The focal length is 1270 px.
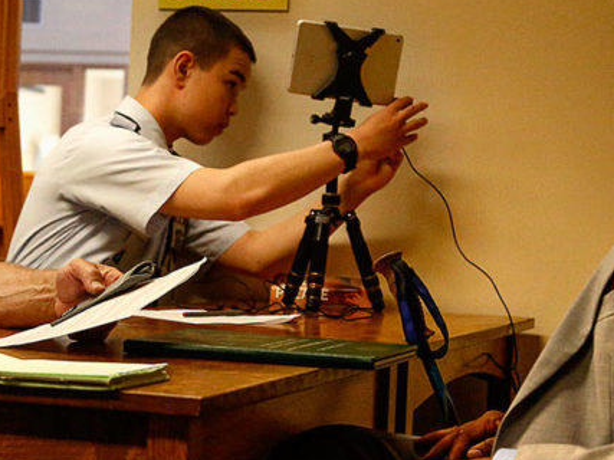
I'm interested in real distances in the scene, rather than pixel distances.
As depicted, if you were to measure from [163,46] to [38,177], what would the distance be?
37cm

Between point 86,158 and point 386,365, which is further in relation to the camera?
point 86,158

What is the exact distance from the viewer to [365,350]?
59.8 inches

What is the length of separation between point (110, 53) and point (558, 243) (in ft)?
20.5

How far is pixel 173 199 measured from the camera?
2.25 m

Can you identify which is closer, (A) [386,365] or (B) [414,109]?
(A) [386,365]

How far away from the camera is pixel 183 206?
225cm

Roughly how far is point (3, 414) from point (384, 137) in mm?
1362

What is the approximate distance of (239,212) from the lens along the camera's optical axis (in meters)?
2.22

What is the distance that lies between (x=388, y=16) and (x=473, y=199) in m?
0.42

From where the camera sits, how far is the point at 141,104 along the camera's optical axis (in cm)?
252

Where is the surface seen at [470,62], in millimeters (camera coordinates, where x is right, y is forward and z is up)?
(329, 2611, 339)

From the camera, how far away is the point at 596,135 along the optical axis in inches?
101

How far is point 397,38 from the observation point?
97.9 inches

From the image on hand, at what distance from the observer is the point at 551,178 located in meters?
2.59

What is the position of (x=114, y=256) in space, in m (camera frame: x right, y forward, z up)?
(-0.37, 2.40, -0.05)

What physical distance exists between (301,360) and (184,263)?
1.16m

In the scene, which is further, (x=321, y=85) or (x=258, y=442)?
(x=321, y=85)

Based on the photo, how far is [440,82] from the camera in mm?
2619

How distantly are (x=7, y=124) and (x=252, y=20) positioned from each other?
62 cm

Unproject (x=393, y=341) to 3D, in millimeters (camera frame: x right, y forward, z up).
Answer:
(122, 1820, -159)
